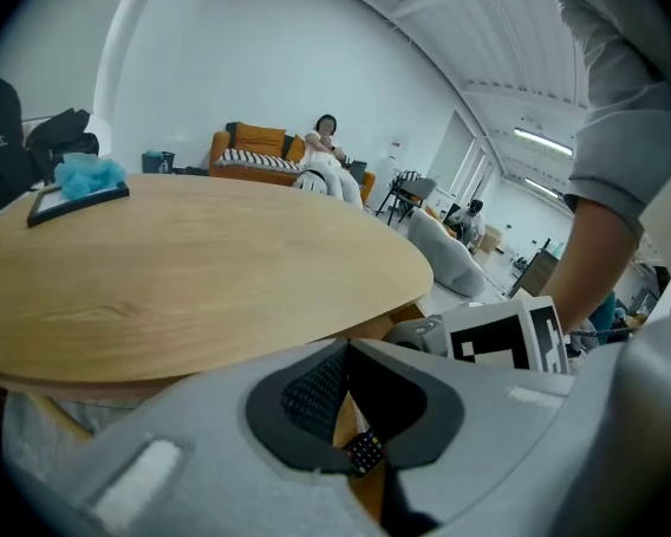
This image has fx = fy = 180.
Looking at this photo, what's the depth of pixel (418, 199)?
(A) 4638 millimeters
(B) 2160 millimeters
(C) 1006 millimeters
B

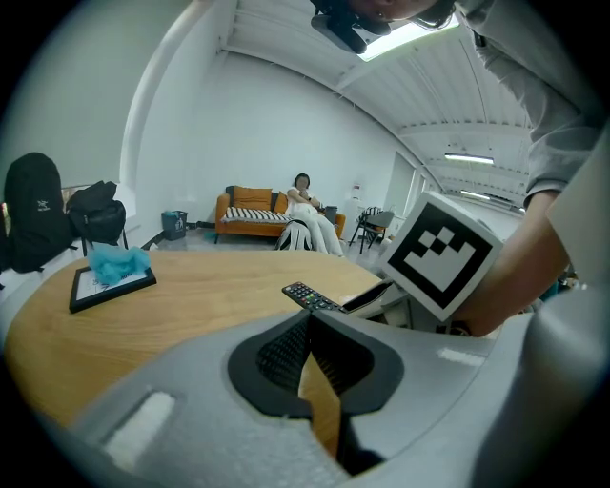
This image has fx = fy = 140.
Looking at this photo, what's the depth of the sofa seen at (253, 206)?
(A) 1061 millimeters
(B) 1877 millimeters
B

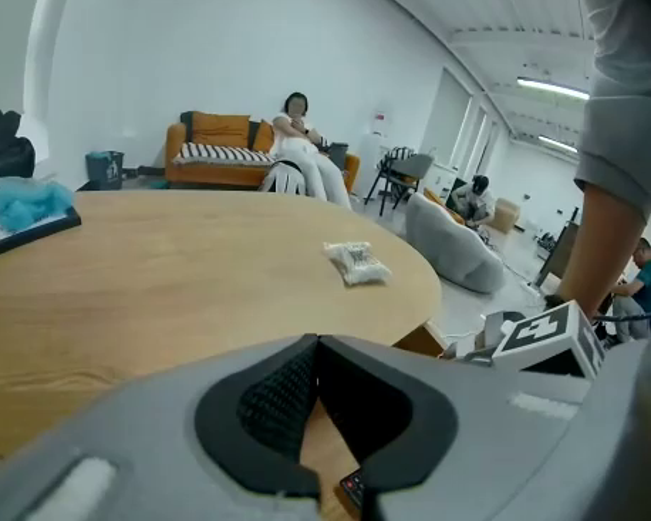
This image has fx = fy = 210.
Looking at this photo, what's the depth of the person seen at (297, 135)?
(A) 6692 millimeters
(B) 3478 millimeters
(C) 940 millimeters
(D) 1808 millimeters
D

